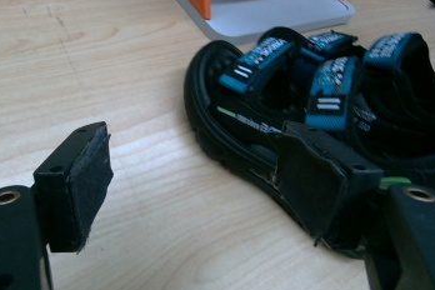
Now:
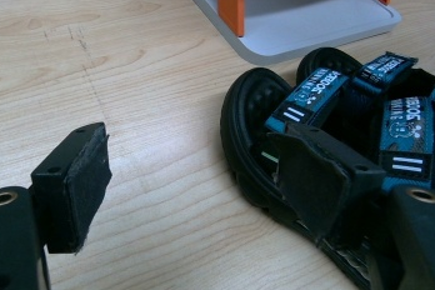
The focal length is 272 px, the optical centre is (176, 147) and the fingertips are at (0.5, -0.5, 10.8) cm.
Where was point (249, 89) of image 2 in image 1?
[209, 58]
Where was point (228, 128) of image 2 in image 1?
[190, 91]
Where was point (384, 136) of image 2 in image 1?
[314, 85]
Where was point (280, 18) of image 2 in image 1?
[246, 6]
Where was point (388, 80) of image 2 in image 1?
[328, 49]
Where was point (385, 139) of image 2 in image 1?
[314, 86]
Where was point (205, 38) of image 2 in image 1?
[176, 20]
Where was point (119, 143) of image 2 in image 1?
[91, 105]
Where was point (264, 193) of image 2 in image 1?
[221, 145]
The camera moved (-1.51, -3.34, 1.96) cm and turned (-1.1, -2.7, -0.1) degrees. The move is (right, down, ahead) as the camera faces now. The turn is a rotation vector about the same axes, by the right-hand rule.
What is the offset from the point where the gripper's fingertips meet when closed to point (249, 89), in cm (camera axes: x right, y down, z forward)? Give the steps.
In image 1: (209, 58)
Lens distortion: small
Without the rotation = (209, 58) rotated by (1.1, 2.7, 0.1) degrees = (223, 52)
Shift in y = 52 - 89 = -37 px
Pixels from centre = 52 - 147 = -95 px
Depth = (focal length * move down - pixels from centre * move ahead) / shift = (272 * (-3.34) - (-95) * 1.96) / (-37) = (-908.48 - (-186.2)) / (-37) = -722.28 / (-37) = 19.5 cm
Right of the camera = (x - centre x) * depth / focal length = (249 - 176) * 19.5 / 272 = 5.2 cm
Down from the camera = (y - centre y) * depth / focal length = (89 - 147) * 19.5 / 272 = -4.2 cm
Offset = (right, down, depth) - fingertips = (5.2, -4.2, 19.5) - (0.5, -0.5, 10.8) = (4.7, -3.7, 8.7) cm
Between the fingers? no
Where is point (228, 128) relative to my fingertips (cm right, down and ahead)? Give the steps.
In image 1: (190, 91)
Lens distortion: small
Without the rotation = (190, 91) rotated by (1.1, 2.7, 0.1) degrees = (203, 85)
Shift in y = 85 - 128 = -43 px
Pixels from centre = 85 - 147 = -62 px
Depth = (focal length * move down - pixels from centre * move ahead) / shift = (272 * (-3.34) - (-62) * 1.96) / (-43) = (-908.48 - (-121.52)) / (-43) = -786.96 / (-43) = 18.3 cm
Right of the camera = (x - centre x) * depth / focal length = (228 - 176) * 18.3 / 272 = 3.5 cm
Down from the camera = (y - centre y) * depth / focal length = (128 - 147) * 18.3 / 272 = -1.3 cm
Offset = (right, down, depth) - fingertips = (3.5, -1.3, 18.3) - (0.5, -0.5, 10.8) = (3.0, -0.8, 7.5) cm
Between the fingers? no
